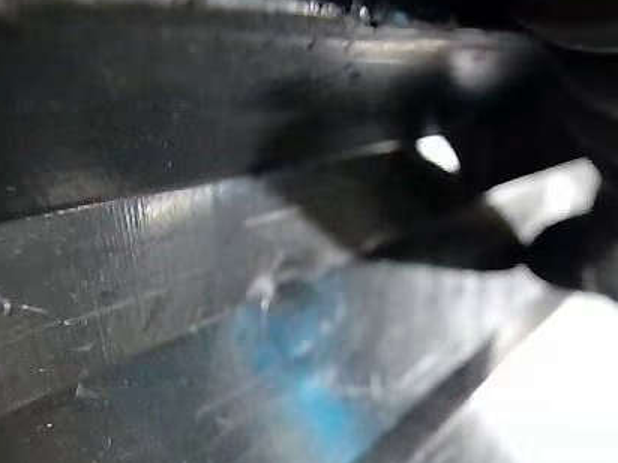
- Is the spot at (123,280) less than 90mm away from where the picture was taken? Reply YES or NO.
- YES
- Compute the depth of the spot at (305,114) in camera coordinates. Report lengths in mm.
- 66mm
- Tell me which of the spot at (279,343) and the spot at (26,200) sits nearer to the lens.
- the spot at (26,200)
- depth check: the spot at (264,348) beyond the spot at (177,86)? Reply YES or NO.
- YES
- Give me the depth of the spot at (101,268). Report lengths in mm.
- 73mm
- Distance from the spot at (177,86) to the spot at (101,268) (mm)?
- 31mm
